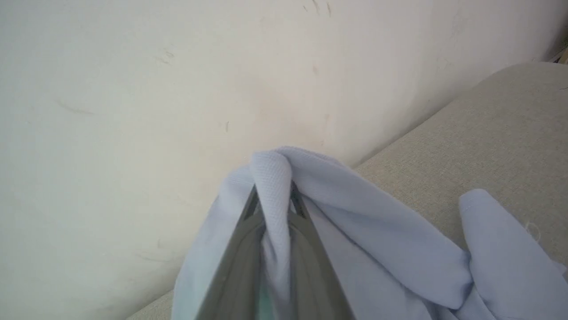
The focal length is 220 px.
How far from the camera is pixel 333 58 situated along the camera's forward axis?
289 mm

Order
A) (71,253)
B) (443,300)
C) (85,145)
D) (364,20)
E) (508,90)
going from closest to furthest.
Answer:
(443,300) < (85,145) < (364,20) < (71,253) < (508,90)

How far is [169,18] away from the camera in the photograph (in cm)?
19.7

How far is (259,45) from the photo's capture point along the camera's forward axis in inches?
9.55

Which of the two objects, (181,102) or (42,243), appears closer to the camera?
(181,102)

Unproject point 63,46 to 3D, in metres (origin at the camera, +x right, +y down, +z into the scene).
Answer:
(-0.187, -0.095, 0.177)

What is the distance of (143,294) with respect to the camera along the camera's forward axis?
1.393 ft

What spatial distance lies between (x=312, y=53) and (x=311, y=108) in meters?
0.080

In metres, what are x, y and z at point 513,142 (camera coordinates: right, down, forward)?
(0.344, -0.022, 0.309)

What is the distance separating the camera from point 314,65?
0.285 metres

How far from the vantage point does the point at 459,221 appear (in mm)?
249

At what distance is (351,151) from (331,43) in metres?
0.217

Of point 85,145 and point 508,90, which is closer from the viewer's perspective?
point 85,145

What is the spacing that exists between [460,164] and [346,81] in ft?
0.664

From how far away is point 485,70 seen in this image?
458mm

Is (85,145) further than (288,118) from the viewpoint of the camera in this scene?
No

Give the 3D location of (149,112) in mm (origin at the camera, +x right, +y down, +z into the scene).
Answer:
(-145, -48, 239)

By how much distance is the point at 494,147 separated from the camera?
31.1 centimetres

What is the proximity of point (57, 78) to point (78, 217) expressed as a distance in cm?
18.8

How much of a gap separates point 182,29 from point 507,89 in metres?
0.537

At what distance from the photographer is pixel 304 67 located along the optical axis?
282 mm

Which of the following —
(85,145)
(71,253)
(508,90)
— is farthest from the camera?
(508,90)

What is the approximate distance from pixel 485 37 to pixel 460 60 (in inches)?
2.43
